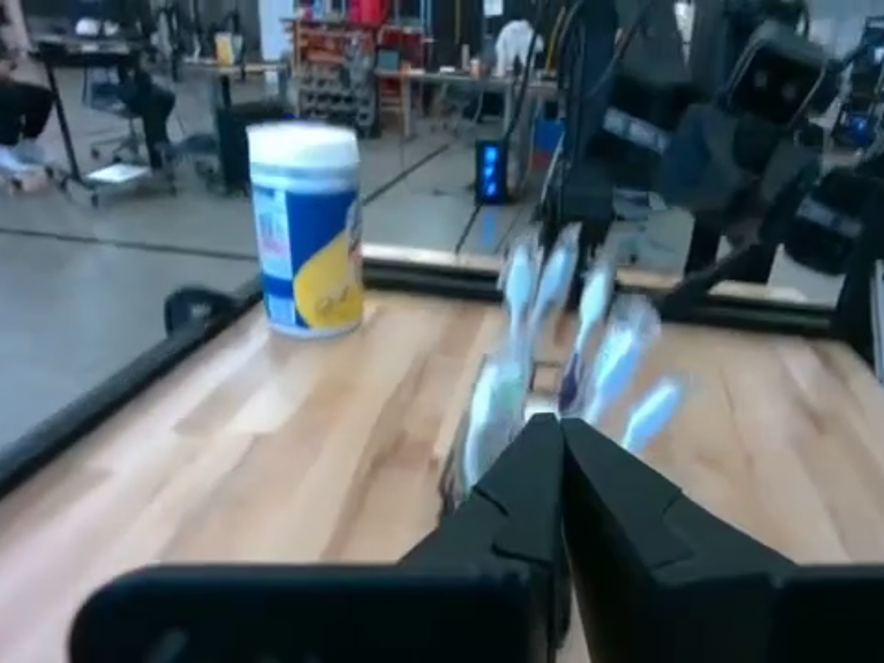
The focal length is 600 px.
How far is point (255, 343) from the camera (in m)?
0.67
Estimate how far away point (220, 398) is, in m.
0.57
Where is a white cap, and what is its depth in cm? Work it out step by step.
Position in the image: (291, 144)
Edge pixels: (249, 144), (356, 144)
Apparent span = 356 - 249 = 107 px
Real span ≈ 10.5 cm
Distance from the camera = focal length × real span / apparent span = 600 × 10.5 / 107 = 58.9 cm
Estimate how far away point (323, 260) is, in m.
0.65
